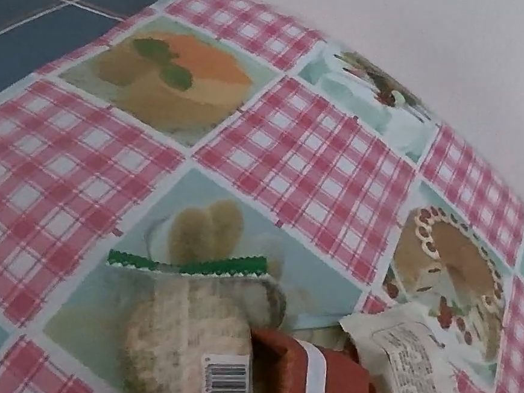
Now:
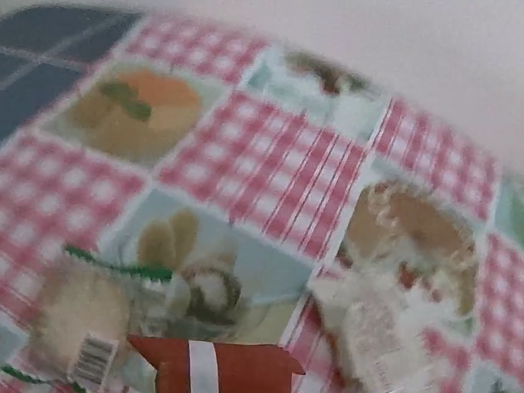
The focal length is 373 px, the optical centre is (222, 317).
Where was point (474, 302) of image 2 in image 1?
[498, 348]
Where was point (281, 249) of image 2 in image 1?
[330, 265]
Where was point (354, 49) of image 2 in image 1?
[407, 62]
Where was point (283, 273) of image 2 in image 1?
[330, 293]
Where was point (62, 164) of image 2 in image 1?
[82, 122]
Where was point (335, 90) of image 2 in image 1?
[389, 101]
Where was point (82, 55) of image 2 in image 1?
[117, 8]
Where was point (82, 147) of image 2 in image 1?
[108, 106]
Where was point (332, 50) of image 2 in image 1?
[384, 59]
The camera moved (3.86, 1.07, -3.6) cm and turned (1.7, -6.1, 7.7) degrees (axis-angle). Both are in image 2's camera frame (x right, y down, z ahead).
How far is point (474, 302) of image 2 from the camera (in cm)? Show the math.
In image 1: (498, 348)
Lens distortion: too large to triangulate
Estimated depth ≈ 22.8 cm
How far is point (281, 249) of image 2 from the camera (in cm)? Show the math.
In image 1: (330, 265)
Lens distortion: small
Corrected for the turn = (330, 265) rotated by (-1.7, 6.1, -7.7) degrees = (366, 257)
Disparity in x = 366 - 281 = 85 px
Pixels from centre = 366 - 222 = 144 px
Depth = (focal length * move right - pixels from centre * move ahead) / disparity = (373 * 3.86 - 144 * (-3.6)) / 85 = (1439.78 - (-518.4)) / 85 = 1958.18 / 85 = 23.0 cm
